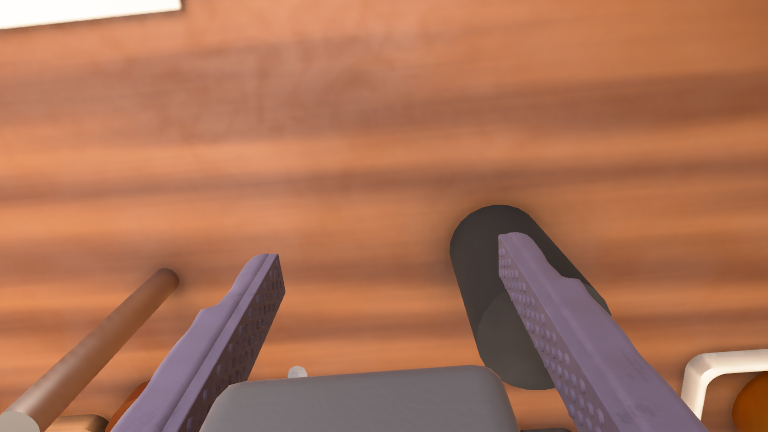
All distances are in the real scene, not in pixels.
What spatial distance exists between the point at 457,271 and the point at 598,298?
7.7 cm

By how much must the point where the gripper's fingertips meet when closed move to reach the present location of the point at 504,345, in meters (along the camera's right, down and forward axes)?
(0.049, 0.036, 0.020)

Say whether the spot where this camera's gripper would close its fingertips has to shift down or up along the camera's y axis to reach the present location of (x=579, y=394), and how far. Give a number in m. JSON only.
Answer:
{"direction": "down", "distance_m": 0.020}

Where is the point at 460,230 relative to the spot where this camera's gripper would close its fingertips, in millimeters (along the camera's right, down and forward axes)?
(42, -10, 90)

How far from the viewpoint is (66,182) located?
10.23 inches

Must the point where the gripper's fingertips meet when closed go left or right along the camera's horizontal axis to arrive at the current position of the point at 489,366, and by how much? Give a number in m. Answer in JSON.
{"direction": "right", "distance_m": 0.043}

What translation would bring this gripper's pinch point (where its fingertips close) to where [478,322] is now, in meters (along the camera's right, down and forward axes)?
(0.037, 0.026, 0.018)

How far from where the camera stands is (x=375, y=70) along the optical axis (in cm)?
23.7

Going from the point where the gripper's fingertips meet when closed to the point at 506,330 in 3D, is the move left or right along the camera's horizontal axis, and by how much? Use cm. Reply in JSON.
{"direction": "right", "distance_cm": 4.9}

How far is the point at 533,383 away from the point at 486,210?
9.8cm

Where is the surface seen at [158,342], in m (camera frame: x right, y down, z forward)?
(-0.149, 0.084, 0.296)

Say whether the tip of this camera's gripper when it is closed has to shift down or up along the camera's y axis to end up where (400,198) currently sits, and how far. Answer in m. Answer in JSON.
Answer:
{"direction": "up", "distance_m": 0.028}

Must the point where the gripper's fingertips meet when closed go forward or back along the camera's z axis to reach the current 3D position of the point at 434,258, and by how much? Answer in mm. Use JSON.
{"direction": "forward", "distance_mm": 106}

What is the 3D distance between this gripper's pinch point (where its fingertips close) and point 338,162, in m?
0.103

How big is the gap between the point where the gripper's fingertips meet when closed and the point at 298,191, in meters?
0.111

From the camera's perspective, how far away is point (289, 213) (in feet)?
0.868

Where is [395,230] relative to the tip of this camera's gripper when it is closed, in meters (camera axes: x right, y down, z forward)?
(0.005, -0.009, 0.100)

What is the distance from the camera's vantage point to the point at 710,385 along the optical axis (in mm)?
303

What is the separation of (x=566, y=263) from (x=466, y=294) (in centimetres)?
4.7

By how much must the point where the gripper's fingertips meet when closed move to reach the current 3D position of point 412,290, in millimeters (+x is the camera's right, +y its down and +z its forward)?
(16, 29, 113)
